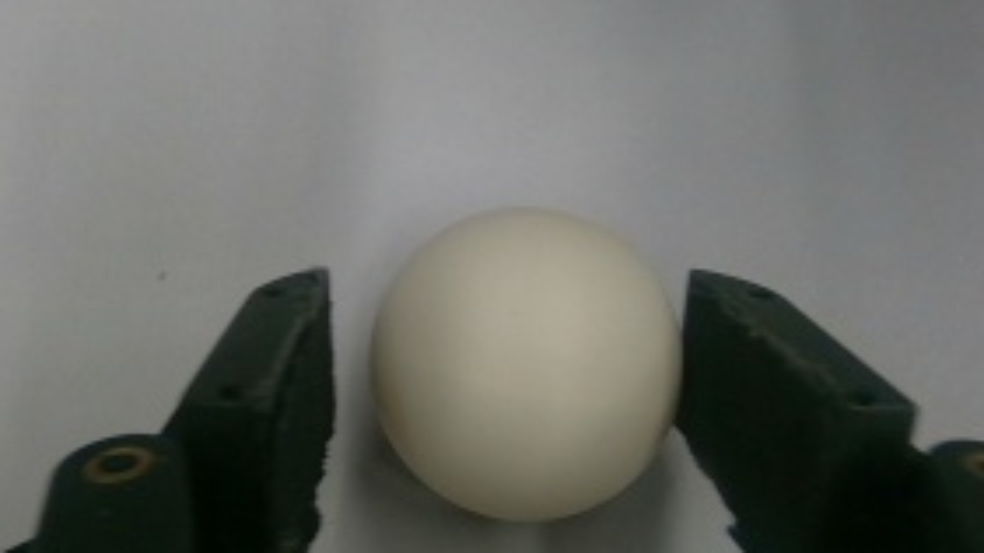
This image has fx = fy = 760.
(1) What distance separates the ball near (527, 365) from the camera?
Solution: 8 centimetres, roughly.
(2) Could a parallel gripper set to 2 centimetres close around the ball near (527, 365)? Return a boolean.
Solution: false
